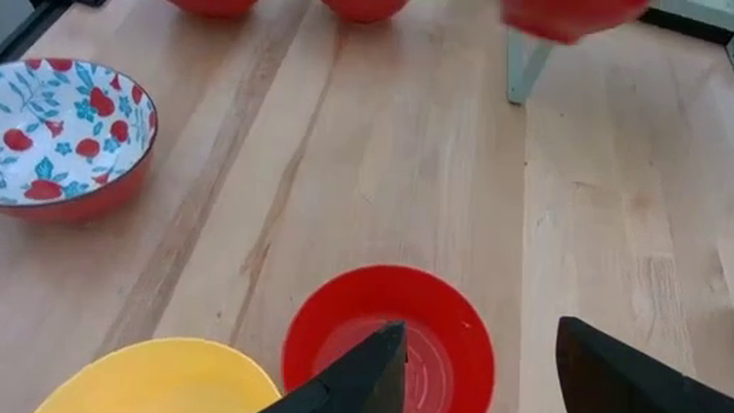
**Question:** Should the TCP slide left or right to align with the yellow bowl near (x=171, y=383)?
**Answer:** left

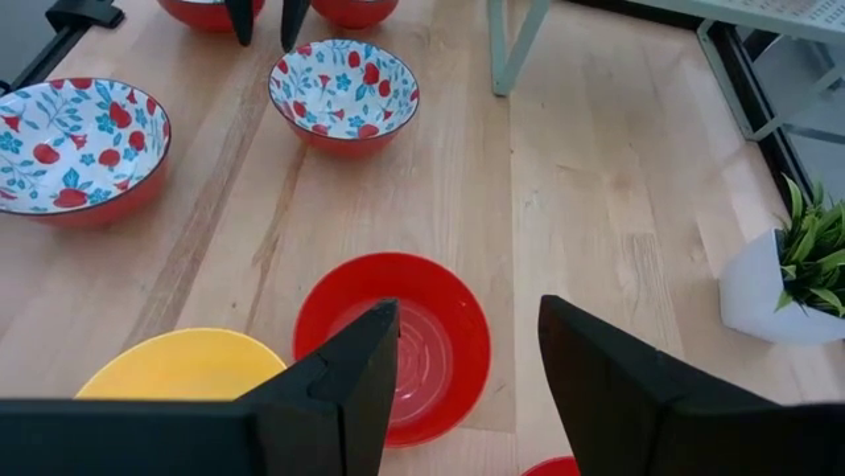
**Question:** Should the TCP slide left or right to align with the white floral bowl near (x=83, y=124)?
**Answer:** left

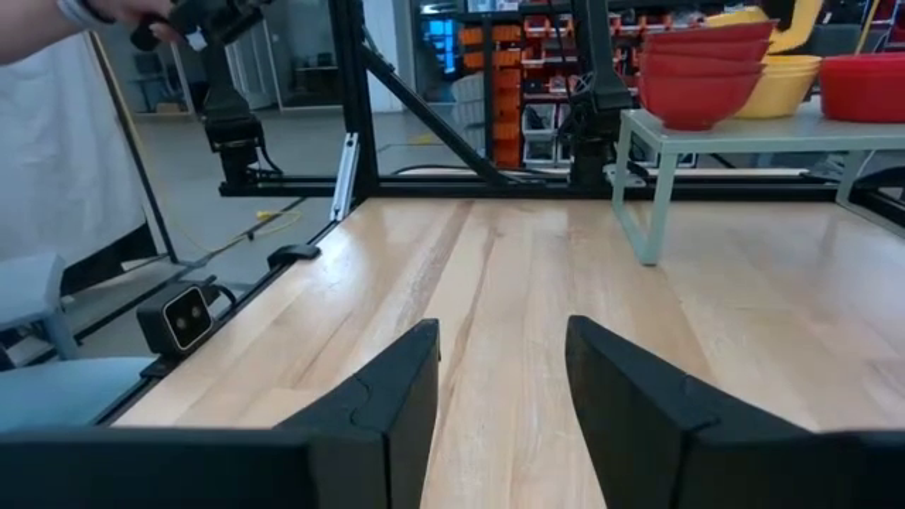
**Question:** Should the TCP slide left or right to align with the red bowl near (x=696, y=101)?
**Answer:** right

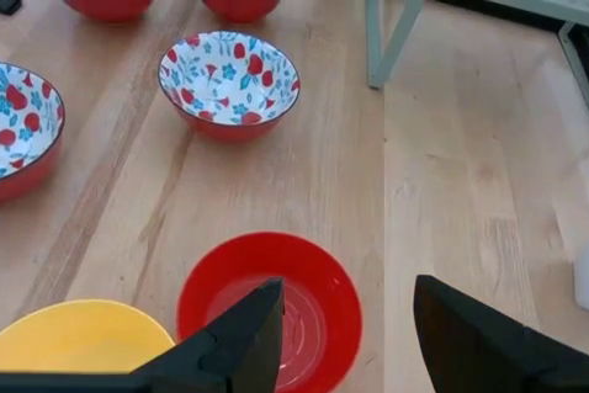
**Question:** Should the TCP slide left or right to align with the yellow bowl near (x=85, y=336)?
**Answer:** left

